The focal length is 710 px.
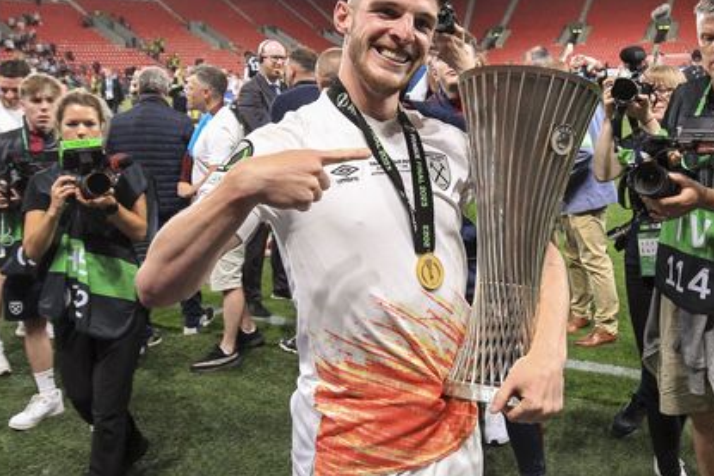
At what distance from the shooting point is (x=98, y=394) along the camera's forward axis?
3.35 meters

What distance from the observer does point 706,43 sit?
2.45 metres

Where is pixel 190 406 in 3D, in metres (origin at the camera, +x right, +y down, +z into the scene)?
(-1.03, 1.05, 4.55)

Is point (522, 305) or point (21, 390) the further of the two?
point (21, 390)

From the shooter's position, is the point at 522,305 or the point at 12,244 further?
the point at 12,244

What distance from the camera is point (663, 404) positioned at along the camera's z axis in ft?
8.69

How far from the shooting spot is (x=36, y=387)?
194 inches

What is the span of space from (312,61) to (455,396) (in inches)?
177

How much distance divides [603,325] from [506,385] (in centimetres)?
432

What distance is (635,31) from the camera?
40.5 m

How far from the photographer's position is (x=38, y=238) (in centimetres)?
341

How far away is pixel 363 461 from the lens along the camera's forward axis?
1.45 m

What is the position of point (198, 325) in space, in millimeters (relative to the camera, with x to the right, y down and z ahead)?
(-1282, 714, 5946)

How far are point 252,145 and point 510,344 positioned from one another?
0.64 meters

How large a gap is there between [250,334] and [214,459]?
1690 millimetres

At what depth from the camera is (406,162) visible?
4.98 ft

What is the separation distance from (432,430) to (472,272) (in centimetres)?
148

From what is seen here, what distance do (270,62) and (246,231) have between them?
4921 millimetres

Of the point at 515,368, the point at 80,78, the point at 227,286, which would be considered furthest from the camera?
the point at 80,78

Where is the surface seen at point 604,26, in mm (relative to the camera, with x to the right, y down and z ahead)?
(15330, -13102, 42511)

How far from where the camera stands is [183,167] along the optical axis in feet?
18.2

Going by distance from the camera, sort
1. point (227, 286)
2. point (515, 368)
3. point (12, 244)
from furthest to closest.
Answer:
point (227, 286), point (12, 244), point (515, 368)

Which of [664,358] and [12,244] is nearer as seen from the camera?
[664,358]
